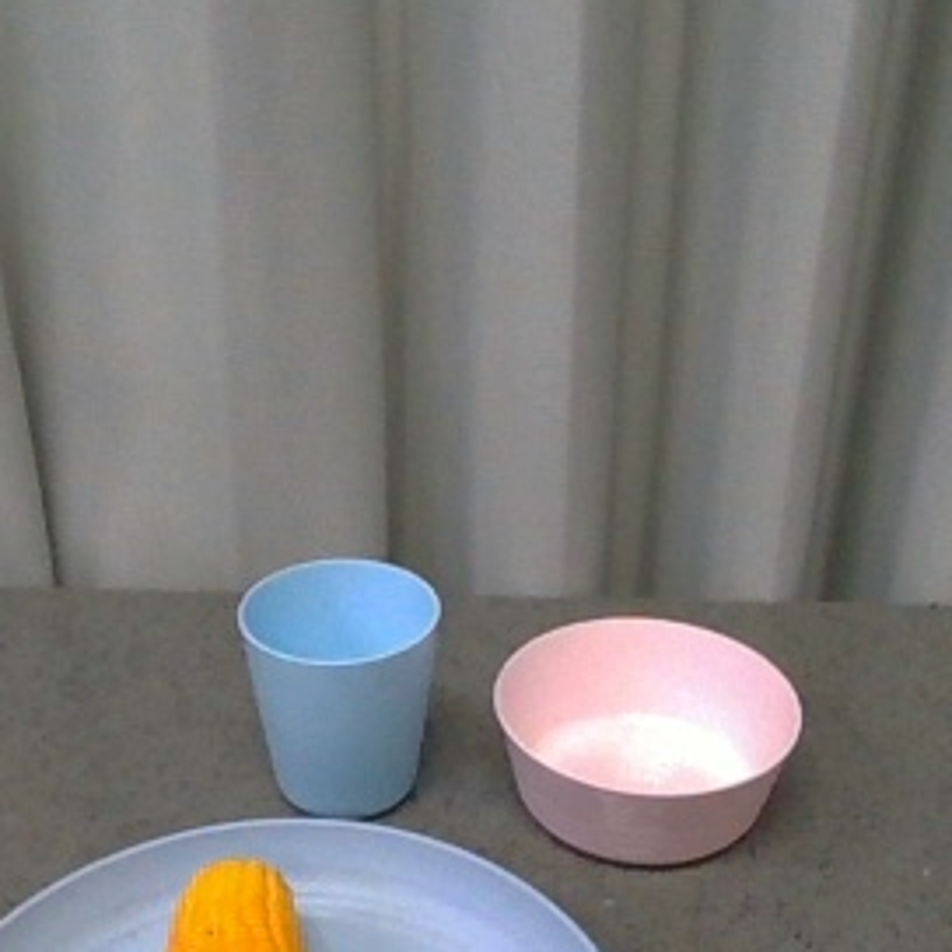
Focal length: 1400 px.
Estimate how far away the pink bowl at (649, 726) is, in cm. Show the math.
Actual span ≈ 11.2 cm
Opposite edges: (509, 740), (796, 740)
Apparent span = 796 - 509 = 287 px
Distance = focal length · actual span / apparent span = 1400 · 11.2 / 287 = 54.6 cm
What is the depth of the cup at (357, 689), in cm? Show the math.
Actual span ≈ 6.6 cm
Opposite edges: (253, 689), (428, 689)
Apparent span = 428 - 253 = 175 px
Distance = focal length · actual span / apparent span = 1400 · 6.6 / 175 = 52.8 cm
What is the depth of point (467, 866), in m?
0.487
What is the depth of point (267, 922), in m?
0.441
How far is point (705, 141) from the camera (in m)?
0.626
